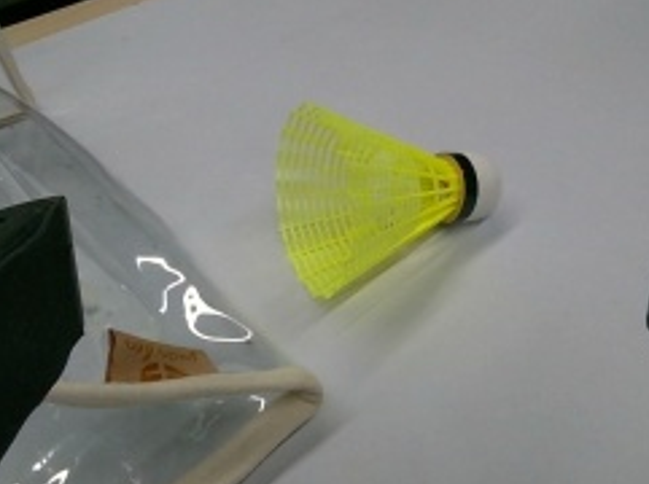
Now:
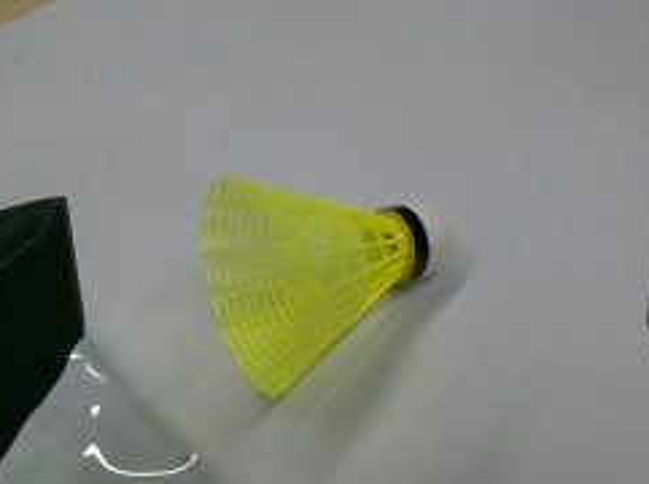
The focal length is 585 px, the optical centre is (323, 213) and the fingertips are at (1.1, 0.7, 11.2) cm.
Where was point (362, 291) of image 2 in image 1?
[413, 218]
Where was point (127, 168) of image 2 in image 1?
[217, 121]
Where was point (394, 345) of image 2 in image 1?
[439, 274]
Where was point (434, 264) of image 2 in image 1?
[482, 208]
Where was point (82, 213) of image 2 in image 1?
[173, 157]
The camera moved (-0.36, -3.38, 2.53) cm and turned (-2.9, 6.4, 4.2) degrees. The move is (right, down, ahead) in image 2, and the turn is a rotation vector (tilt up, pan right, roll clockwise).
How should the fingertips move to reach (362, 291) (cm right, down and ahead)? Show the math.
Same point in image 1: (413, 218)
Lens distortion: small
With the camera's turn undone = (413, 218) rotated by (2.9, -6.4, -4.2) degrees = (346, 184)
Shift in y = 184 - 291 = -107 px
Pixels from centre = 184 - 213 = -29 px
Depth = (focal length * move down - pixels from centre * move ahead) / shift = (585 * (-3.38) - (-29) * 2.53) / (-107) = (-1977.3 - (-73.37)) / (-107) = -1903.93 / (-107) = 17.8 cm
Right of the camera = (x - centre x) * depth / focal length = (362 - 323) * 17.8 / 585 = 1.2 cm
Down from the camera = (y - centre y) * depth / focal length = (291 - 213) * 17.8 / 585 = 2.4 cm
Offset = (right, down, depth) - fingertips = (1.2, 2.4, 17.8) - (1.1, 0.7, 11.2) = (0.1, 1.7, 6.6) cm
Between the fingers? no
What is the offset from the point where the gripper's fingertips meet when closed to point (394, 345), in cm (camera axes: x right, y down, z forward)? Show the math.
Same point in image 1: (439, 274)
Lens distortion: small
With the camera's turn undone = (439, 274) rotated by (2.9, -6.4, -4.2) degrees = (375, 237)
Shift in y = 237 - 345 = -108 px
Pixels from centre = 237 - 213 = 24 px
Depth = (focal length * move down - pixels from centre * move ahead) / shift = (585 * (-3.38) - 24 * 2.53) / (-108) = (-1977.3 - 60.72) / (-108) = -2038.02 / (-108) = 18.9 cm
Right of the camera = (x - centre x) * depth / focal length = (394 - 323) * 18.9 / 585 = 2.3 cm
Down from the camera = (y - centre y) * depth / focal length = (345 - 213) * 18.9 / 585 = 4.3 cm
Offset = (right, down, depth) - fingertips = (2.3, 4.3, 18.9) - (1.1, 0.7, 11.2) = (1.2, 3.6, 7.7) cm
Between the fingers? no
